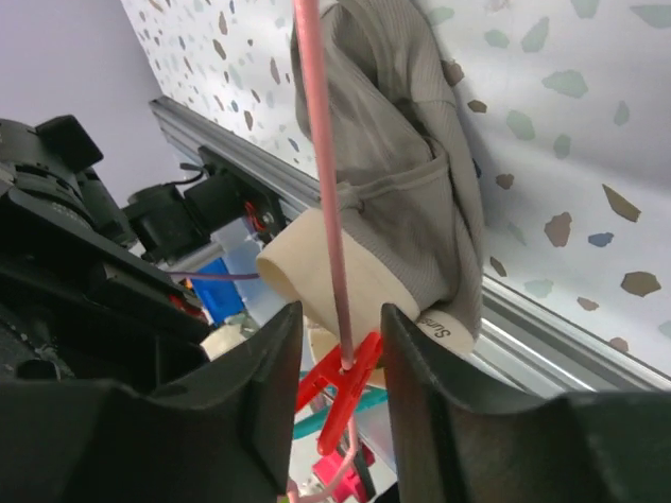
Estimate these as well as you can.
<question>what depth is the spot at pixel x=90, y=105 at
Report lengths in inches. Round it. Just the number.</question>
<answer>26</answer>
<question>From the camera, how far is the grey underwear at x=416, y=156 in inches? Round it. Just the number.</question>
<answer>8</answer>
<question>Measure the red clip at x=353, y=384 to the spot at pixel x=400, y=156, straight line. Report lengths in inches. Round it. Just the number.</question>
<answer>5</answer>
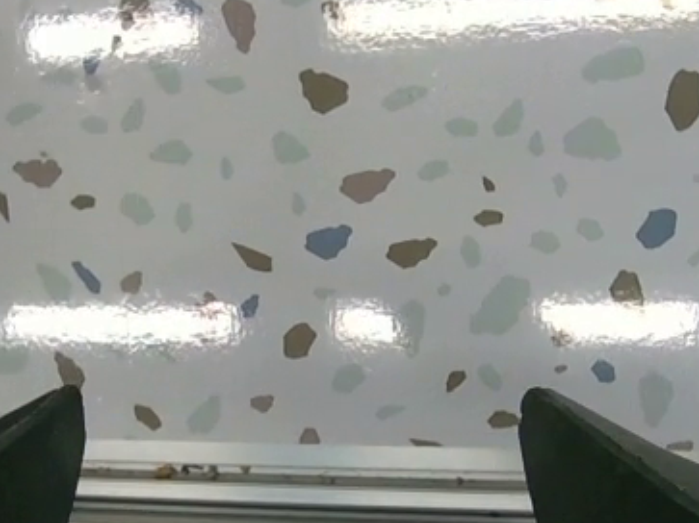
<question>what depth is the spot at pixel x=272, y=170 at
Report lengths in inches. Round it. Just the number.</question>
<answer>12</answer>
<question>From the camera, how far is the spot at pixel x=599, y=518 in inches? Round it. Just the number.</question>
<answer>4</answer>
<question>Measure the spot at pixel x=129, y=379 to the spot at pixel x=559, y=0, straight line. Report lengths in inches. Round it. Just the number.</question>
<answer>9</answer>
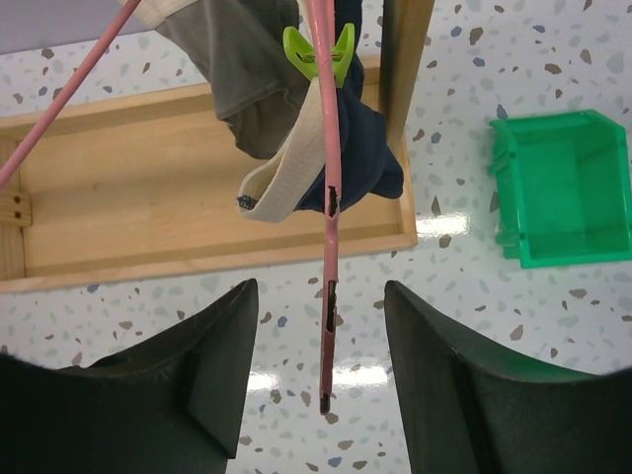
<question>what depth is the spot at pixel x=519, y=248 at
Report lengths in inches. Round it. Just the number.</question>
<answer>16</answer>
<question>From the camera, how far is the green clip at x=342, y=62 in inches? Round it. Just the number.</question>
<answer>6</answer>
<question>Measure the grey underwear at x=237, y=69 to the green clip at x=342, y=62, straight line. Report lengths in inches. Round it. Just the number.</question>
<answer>7</answer>
